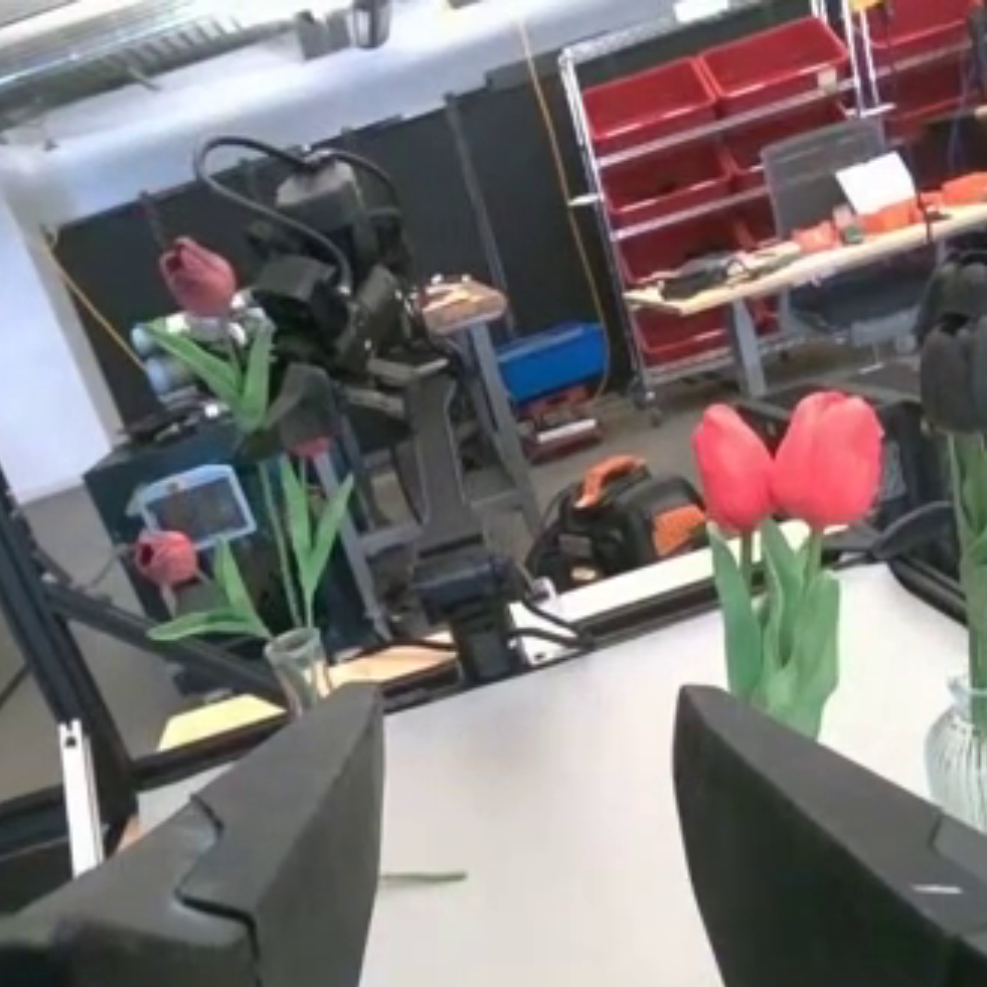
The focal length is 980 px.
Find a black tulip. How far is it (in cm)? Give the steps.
Position in the image: (970, 372)
Edge pixels: (973, 321), (973, 433)
Size in the image = 433 - 321 = 112 px
True size ≈ 4.2 cm
Distance = focal length · true size / size in the image = 980 · 4.2 / 112 = 36.8 cm
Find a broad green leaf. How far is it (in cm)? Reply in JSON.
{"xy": [728, 584], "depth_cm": 36.2}
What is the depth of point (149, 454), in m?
2.849
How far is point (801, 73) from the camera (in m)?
4.118
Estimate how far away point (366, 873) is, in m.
0.093
